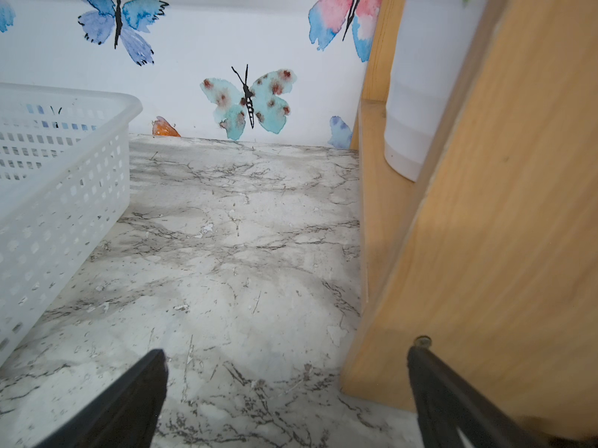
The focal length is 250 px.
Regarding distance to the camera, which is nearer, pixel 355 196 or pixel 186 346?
pixel 186 346

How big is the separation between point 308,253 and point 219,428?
0.493 feet

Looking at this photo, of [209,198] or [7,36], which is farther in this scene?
[7,36]

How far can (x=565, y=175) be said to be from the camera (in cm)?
7.7

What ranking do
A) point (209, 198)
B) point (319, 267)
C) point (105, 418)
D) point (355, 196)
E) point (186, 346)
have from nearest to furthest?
1. point (105, 418)
2. point (186, 346)
3. point (319, 267)
4. point (209, 198)
5. point (355, 196)

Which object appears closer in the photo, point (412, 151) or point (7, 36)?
point (412, 151)

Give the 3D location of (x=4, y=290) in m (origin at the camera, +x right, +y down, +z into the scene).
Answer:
(-0.171, 0.036, 0.134)

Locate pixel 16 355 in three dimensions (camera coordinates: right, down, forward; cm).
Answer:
(-19.4, 8.4, 16.0)

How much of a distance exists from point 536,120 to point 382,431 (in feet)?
0.556

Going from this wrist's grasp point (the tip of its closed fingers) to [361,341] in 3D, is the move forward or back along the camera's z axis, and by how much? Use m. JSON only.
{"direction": "forward", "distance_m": 0.041}

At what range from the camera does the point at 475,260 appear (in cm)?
9.7

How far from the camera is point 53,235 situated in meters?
0.160

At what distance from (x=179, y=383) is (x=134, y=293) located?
0.278 ft

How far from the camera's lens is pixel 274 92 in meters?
0.400

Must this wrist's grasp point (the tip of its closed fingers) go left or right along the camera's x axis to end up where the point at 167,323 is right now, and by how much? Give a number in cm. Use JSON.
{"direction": "left", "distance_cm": 9.6}

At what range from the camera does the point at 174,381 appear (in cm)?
16.2

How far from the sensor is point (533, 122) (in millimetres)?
71

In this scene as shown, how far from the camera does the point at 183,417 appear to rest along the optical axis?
0.149 m

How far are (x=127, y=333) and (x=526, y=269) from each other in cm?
23.3

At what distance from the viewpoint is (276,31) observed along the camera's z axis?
35.5 cm

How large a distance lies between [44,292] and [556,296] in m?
0.288

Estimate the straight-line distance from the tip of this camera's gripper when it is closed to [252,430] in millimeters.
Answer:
88

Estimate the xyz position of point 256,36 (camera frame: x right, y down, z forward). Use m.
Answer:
(-0.062, -0.253, 0.358)

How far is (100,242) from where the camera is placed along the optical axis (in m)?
0.236

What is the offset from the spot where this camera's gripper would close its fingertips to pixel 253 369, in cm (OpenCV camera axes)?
(-2.6, 4.4, 7.9)

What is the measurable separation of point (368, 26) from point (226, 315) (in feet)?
1.280

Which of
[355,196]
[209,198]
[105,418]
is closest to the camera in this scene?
[105,418]
